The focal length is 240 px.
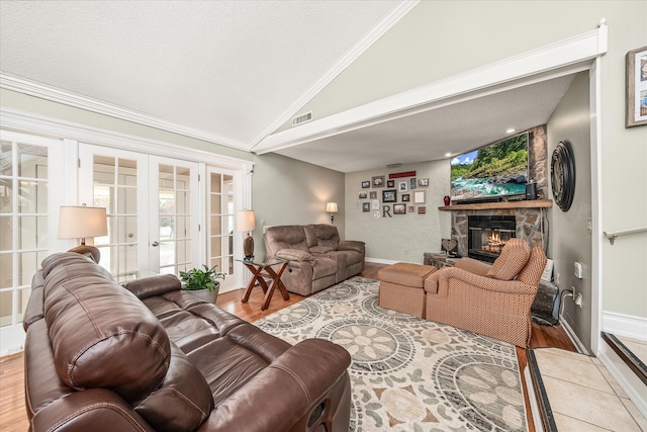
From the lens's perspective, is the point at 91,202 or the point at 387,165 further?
the point at 387,165

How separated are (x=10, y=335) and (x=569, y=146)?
215 inches

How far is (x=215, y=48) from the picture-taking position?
240 centimetres

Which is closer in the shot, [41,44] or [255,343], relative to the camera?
[255,343]

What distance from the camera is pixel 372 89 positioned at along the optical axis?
2844mm

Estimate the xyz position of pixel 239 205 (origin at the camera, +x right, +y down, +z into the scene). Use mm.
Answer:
(-1368, -164, 3908)

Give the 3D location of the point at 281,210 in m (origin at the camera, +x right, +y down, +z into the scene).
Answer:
(-0.81, -0.10, 4.66)

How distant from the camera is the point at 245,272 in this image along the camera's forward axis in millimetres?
3990

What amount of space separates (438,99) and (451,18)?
0.77 meters

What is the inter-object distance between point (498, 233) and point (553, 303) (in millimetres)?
1617

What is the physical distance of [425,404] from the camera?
4.94 ft

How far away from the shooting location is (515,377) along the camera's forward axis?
173cm

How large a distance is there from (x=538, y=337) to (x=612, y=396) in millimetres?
953

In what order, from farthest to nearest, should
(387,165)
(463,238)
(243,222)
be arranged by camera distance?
1. (387,165)
2. (463,238)
3. (243,222)

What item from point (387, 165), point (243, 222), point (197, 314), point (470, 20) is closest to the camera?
point (197, 314)

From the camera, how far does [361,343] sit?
2.17m

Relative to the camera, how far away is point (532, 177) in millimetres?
3402

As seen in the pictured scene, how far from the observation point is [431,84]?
239cm

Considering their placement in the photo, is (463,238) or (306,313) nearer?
(306,313)

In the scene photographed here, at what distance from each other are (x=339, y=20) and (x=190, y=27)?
4.84ft

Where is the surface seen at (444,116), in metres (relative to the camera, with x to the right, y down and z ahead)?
(1.45, -1.19, 2.90)

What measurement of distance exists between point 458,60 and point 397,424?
295cm

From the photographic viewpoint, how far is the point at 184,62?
7.92 feet
